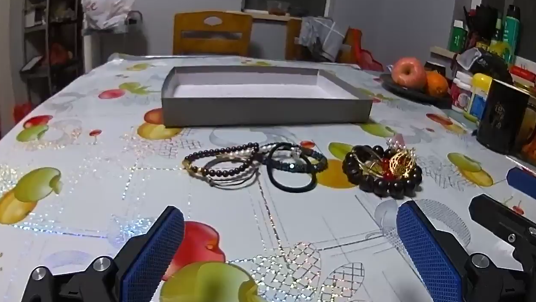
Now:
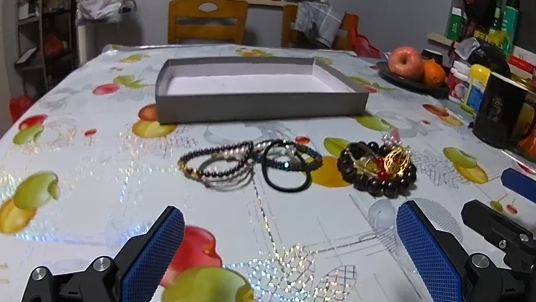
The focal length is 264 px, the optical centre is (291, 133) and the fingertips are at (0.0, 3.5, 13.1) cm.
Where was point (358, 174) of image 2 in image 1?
[364, 175]
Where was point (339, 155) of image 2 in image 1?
[344, 158]
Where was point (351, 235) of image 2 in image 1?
[357, 234]
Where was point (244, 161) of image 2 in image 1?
[249, 162]
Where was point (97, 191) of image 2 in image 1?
[100, 187]
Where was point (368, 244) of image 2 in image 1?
[375, 242]
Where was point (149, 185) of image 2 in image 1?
[153, 183]
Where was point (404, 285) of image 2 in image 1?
[413, 282]
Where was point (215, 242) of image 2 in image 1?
[219, 239]
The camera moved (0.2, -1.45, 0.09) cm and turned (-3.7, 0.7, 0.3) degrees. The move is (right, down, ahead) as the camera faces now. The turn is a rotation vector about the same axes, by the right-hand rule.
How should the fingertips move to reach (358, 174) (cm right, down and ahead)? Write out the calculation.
Match in image 1: (364, 175)
Lens distortion: small
Without the rotation = (364, 175) rotated by (3.7, -0.7, -0.3) degrees = (360, 157)
Shift in y = 157 − 174 = -17 px
Pixels from centre = 157 − 133 = 24 px
Depth = (focal length × move down − pixels from centre × move ahead) / shift = (264 × (-1.45) − 24 × 0.09) / (-17) = (-382.8 − 2.16) / (-17) = -384.96 / (-17) = 22.6 cm
Right of the camera ≈ 6.0 cm
Down from the camera ≈ 3.6 cm
Offset = (right, down, depth) − fingertips = (6.0, 3.6, 22.6) − (0.0, 3.5, 13.1) = (6.0, 0.1, 9.5) cm
Is that point where the fingertips would close? no
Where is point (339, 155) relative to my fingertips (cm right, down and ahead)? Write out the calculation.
Match in image 1: (344, 158)
Lens distortion: small
Without the rotation = (344, 158) rotated by (3.7, -0.7, -0.3) degrees = (341, 141)
Shift in y = 141 − 155 = -14 px
Pixels from centre = 141 − 133 = 8 px
Depth = (focal length × move down − pixels from centre × move ahead) / shift = (264 × (-1.45) − 8 × 0.09) / (-14) = (-382.8 − 0.72) / (-14) = -383.52 / (-14) = 27.4 cm
Right of the camera = (x − centre x) × depth / focal length = (339 − 291) × 27.4 / 264 = 5.0 cm
Down from the camera = (y − centre y) × depth / focal length = (155 − 133) × 27.4 / 264 = 2.3 cm
Offset = (right, down, depth) − fingertips = (5.0, 2.3, 27.4) − (0.0, 3.5, 13.1) = (5.0, -1.2, 14.3) cm
Is that point where the fingertips would close? no
